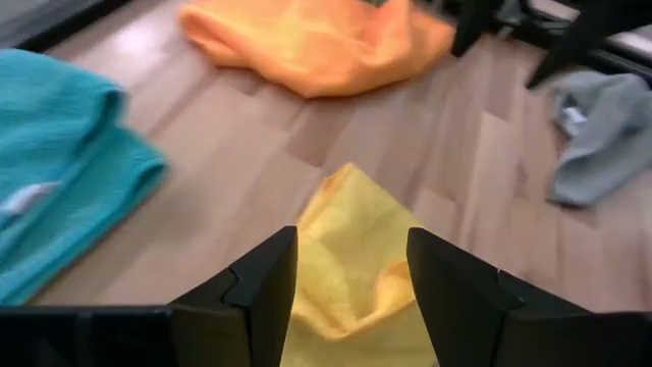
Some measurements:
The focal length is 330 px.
Ignoring sideways offset, the teal towel located at <83, 169> is ahead of the fingertips along the gripper's axis by 0.108 meters.
Along the gripper's pointing direction, the orange towel located at <333, 47> lies ahead of the fingertips by 0.275 meters.
Horizontally, the teal towel located at <83, 169> is offset from the gripper to the left.
In end-effector coordinates, the vertical delta from the gripper's pointing axis to the orange towel located at <333, 47> is 0.074 meters up.
